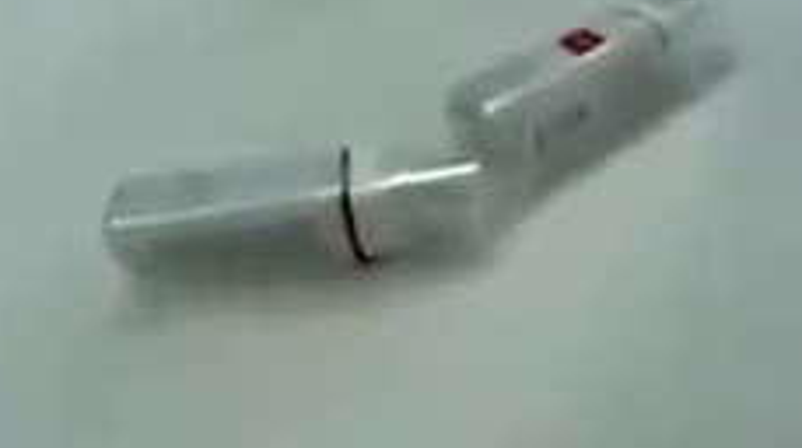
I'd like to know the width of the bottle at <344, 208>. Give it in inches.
1.4 in

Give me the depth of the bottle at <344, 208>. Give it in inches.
8.5 in

